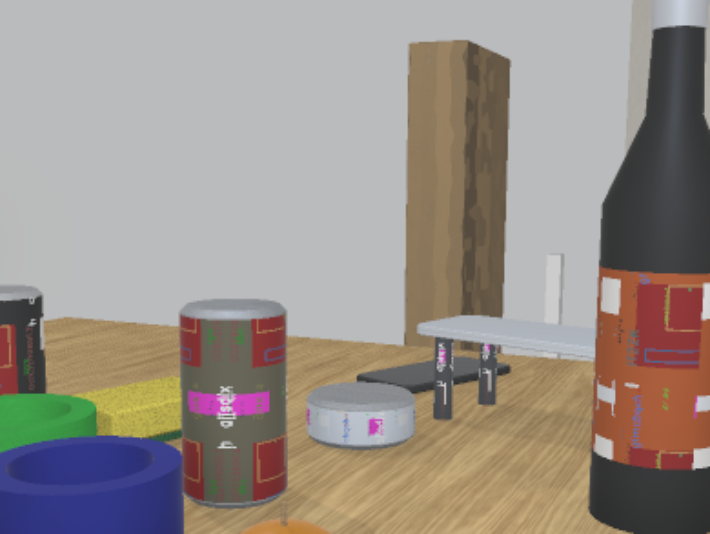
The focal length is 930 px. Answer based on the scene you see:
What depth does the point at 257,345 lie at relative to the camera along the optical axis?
0.56 metres

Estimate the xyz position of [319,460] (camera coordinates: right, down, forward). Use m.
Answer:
(-0.026, 0.139, 0.664)

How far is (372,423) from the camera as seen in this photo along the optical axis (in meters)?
0.69

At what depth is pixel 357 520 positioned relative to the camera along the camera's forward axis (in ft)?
1.79

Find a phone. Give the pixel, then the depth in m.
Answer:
(423, 374), 0.926 m

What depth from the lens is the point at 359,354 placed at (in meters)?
1.08

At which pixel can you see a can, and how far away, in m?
(361, 416), 0.683 m

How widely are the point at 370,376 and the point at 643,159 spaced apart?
45.3 cm

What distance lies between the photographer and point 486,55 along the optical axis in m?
2.34

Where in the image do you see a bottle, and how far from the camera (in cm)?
[665, 301], 50.7 cm

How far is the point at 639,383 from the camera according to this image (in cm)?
51.7

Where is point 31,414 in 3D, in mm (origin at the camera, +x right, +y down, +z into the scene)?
(-224, 102, 645)

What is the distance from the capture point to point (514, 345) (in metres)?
0.73

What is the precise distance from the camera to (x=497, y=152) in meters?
2.47
